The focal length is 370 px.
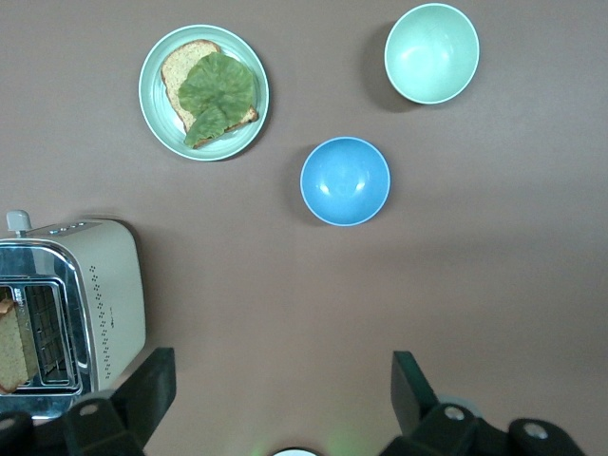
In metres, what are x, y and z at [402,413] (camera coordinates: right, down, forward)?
(0.035, 0.066, 0.134)

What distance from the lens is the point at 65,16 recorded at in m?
0.560

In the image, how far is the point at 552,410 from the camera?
0.686 meters

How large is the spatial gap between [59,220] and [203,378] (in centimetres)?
37.5

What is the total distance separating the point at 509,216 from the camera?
0.618 meters

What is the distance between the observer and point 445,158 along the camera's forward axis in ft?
1.972

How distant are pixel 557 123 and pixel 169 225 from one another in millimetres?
659

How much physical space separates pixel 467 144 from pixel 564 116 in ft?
0.524

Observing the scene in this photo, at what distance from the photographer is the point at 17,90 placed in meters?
0.581

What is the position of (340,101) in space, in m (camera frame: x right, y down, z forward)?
(0.053, -0.209, 0.585)

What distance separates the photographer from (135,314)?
59.7 centimetres

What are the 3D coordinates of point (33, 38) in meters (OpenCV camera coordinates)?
(-0.423, -0.300, 0.566)

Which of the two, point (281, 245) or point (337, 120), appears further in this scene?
point (281, 245)

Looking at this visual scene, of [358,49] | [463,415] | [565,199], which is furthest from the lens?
[565,199]

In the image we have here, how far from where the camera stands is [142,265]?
637 millimetres

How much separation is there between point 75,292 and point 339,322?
1.345 ft

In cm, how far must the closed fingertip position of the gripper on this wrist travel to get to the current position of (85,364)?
44.0

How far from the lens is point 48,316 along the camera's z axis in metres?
0.496

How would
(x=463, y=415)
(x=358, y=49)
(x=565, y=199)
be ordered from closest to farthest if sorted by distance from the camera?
(x=463, y=415) < (x=358, y=49) < (x=565, y=199)

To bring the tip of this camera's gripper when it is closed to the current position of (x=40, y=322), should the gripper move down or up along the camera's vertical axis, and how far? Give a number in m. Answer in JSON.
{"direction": "down", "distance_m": 0.059}

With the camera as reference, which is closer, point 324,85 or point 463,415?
point 463,415

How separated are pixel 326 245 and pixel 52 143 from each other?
48.0 centimetres

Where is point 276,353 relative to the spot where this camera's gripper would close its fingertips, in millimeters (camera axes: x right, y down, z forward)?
(-44, 159, 504)

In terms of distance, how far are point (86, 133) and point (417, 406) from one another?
25.78 inches

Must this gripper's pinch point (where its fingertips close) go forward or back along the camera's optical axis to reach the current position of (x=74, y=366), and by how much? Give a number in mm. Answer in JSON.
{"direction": "forward", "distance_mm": 324}

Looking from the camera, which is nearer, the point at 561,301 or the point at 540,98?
the point at 540,98

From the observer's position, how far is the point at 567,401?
2.236 feet
